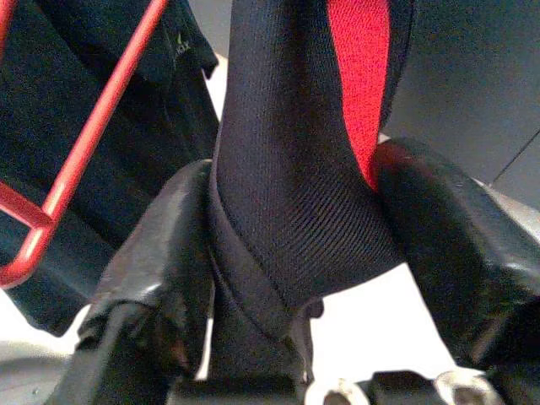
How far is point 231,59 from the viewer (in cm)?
8.5

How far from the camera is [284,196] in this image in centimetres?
8.2

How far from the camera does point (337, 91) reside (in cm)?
8.7

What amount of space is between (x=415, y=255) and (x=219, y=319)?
0.158 feet

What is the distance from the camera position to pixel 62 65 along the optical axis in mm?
229

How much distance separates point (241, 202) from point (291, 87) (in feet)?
0.099

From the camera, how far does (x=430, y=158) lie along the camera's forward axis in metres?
0.081

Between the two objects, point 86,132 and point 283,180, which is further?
point 86,132

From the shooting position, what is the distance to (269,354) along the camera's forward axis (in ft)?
0.274

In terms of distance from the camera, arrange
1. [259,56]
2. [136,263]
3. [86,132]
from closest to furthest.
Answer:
[136,263], [259,56], [86,132]

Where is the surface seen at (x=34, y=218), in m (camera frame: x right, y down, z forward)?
(-0.107, 0.009, 0.155)

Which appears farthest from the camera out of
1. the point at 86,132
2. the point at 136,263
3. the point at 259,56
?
the point at 86,132

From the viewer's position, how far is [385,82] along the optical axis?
0.089 metres

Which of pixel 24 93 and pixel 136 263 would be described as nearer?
pixel 136 263

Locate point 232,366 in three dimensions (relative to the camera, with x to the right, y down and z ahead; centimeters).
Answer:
(-0.9, 4.0, 8.0)

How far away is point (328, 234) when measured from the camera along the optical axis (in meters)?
0.084

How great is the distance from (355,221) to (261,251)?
0.025 m

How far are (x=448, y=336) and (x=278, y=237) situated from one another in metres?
0.040

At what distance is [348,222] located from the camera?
0.280ft

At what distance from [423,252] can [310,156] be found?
34 millimetres

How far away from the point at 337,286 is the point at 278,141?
40 mm

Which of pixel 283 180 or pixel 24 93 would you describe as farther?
pixel 24 93

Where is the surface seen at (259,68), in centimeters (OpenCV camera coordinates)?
(-0.2, -3.1, 8.0)
